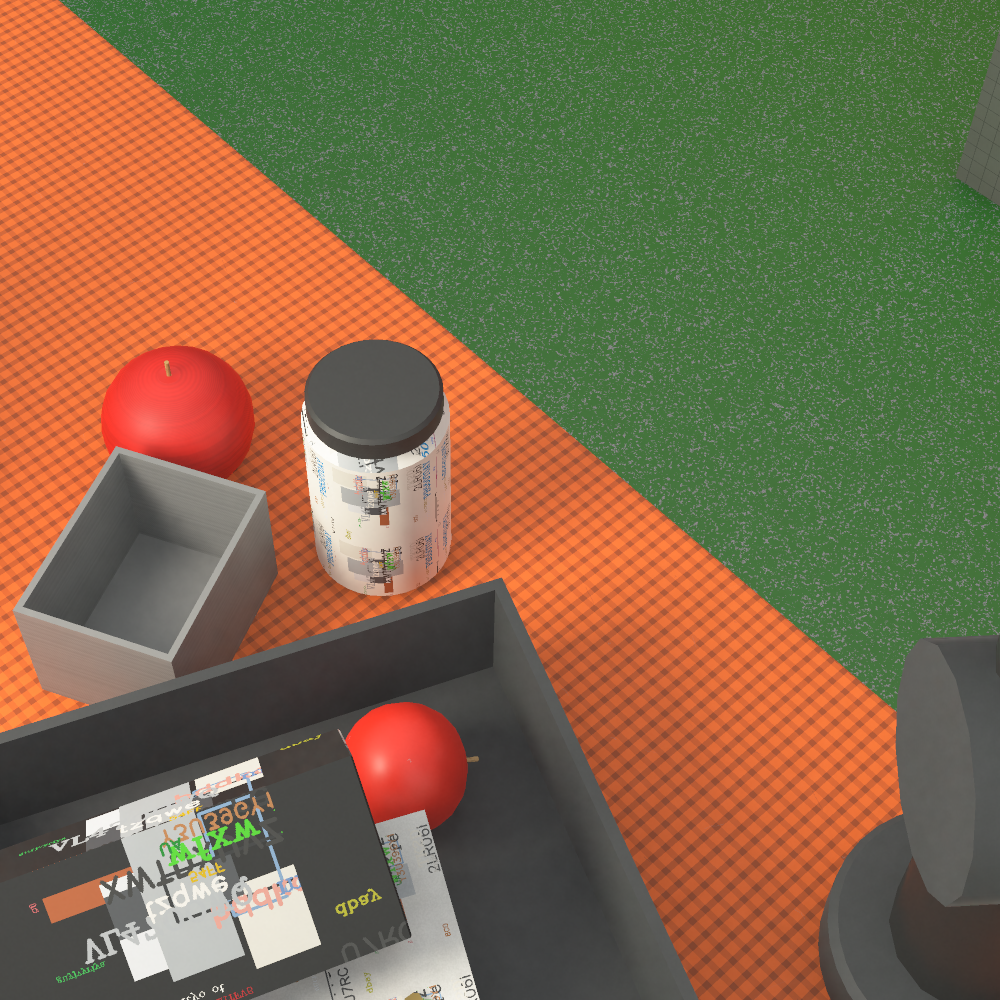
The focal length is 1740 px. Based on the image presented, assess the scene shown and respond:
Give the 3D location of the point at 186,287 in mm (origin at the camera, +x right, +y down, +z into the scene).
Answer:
(-195, -132, 1082)

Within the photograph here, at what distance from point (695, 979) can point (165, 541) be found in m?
0.371

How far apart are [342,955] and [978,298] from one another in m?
1.751

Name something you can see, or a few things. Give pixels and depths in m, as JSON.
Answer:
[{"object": "jar", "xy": [378, 466], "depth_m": 0.853}]

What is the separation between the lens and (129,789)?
0.871 metres

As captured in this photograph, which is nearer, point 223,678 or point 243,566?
point 223,678

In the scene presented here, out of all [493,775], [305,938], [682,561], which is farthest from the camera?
[682,561]

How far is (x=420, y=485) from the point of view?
87.4 centimetres

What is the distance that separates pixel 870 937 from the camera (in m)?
0.796

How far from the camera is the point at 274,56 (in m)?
2.546

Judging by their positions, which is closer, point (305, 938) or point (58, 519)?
point (305, 938)

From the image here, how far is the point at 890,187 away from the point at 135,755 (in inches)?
70.55

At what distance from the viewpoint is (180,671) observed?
84.8 cm

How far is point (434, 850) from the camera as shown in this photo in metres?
0.785

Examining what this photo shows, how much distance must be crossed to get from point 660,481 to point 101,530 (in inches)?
48.77

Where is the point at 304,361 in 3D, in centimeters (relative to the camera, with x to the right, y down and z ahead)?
(-11.7, -8.3, 104.7)

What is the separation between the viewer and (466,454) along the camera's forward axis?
100.6 centimetres

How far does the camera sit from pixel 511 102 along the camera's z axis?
2.494 metres
